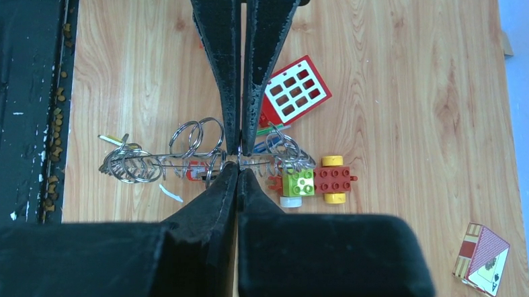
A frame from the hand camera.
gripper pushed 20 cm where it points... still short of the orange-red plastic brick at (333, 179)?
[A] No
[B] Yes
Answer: A
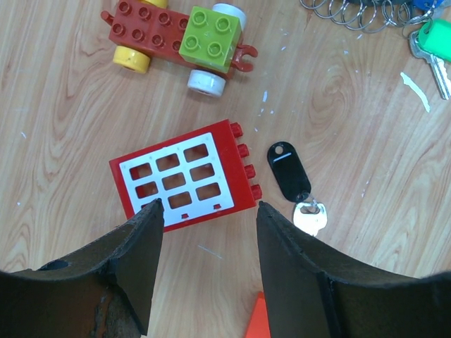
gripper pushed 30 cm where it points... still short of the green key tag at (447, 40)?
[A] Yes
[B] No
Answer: B
